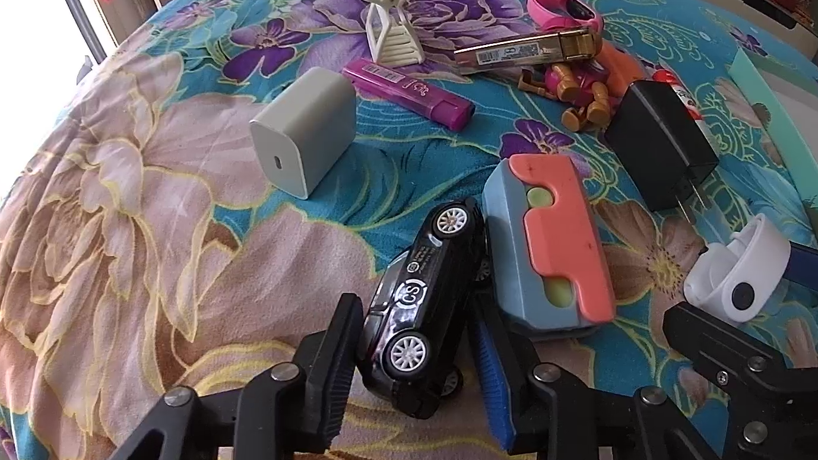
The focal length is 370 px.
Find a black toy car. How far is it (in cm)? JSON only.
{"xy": [426, 306], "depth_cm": 9.9}
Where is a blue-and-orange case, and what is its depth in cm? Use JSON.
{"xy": [548, 241], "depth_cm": 11.5}
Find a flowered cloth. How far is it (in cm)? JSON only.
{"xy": [126, 241], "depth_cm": 14.4}
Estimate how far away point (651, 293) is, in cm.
12.3
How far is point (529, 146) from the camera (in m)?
0.167
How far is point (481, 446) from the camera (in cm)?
9.7
